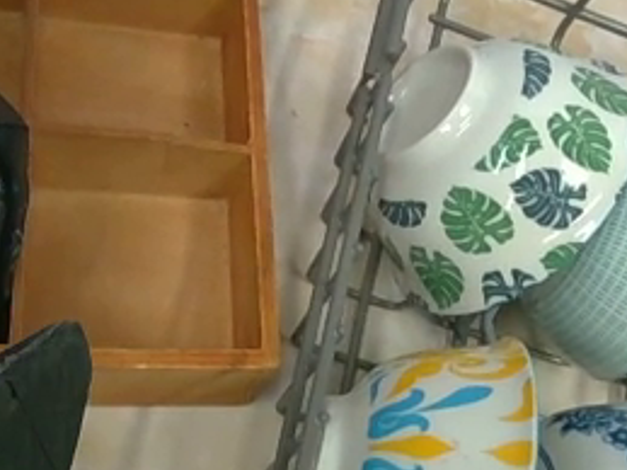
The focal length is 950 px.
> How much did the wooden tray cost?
I can't tell the tray's price from a photo.
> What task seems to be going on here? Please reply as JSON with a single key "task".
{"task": "possibly moving bowls into or out of a wire rack"}
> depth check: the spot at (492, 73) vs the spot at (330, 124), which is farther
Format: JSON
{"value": "spot at (330, 124)"}
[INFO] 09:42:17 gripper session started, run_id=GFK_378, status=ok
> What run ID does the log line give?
The run ID in the log line is GFK_378.
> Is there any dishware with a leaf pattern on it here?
Yes, there is.
